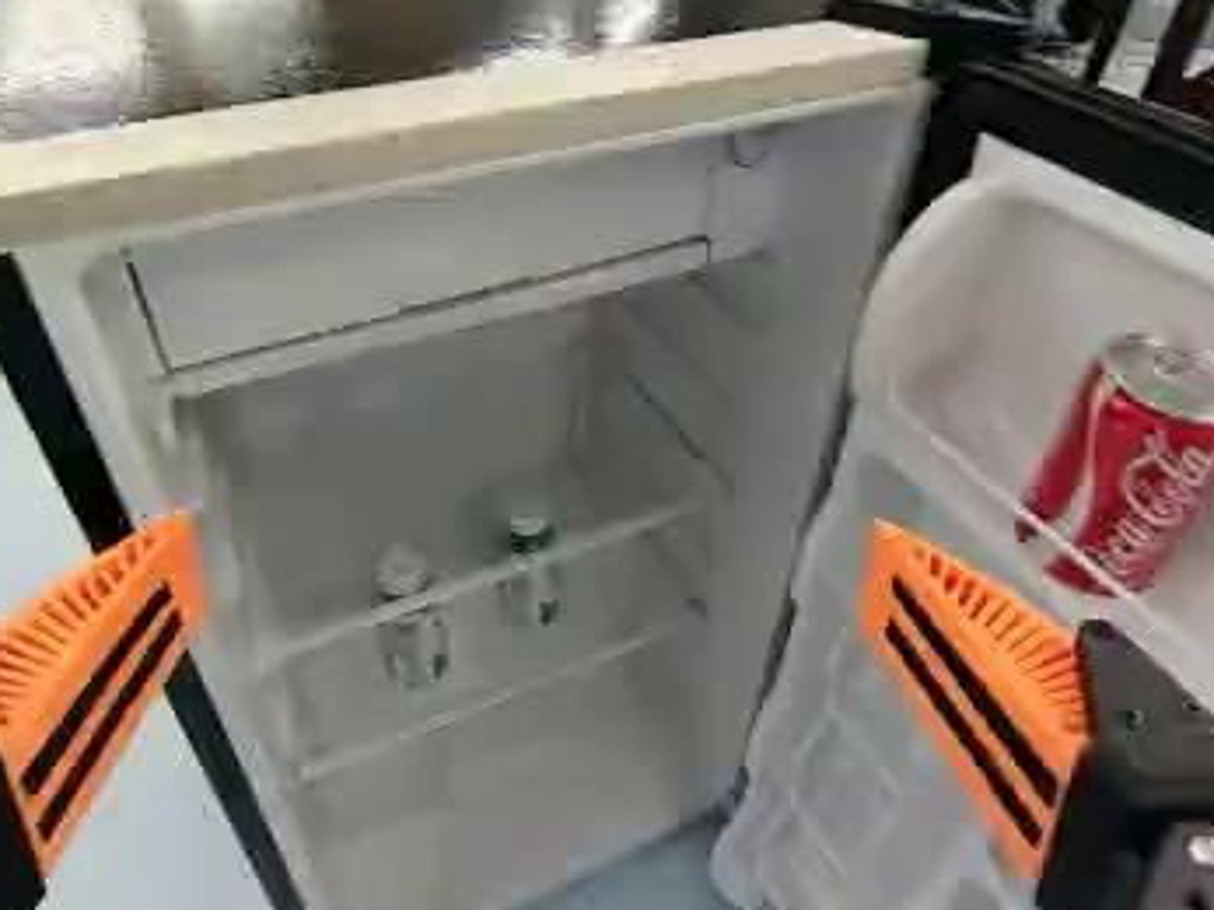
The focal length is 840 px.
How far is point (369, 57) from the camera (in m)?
0.395
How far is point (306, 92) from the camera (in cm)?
35.8
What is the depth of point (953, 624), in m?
0.147
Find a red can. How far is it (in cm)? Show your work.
Pixel: (1145, 467)
Edge pixels: (1050, 571), (1205, 351)
Size in pixels = √((1205 − 1050)² + (571 − 351)²) = 269 px
True size ≈ 10.9 cm
Distance from the camera = focal length × true size ÷ size in pixels = 840 × 10.9 ÷ 269 = 34.0 cm
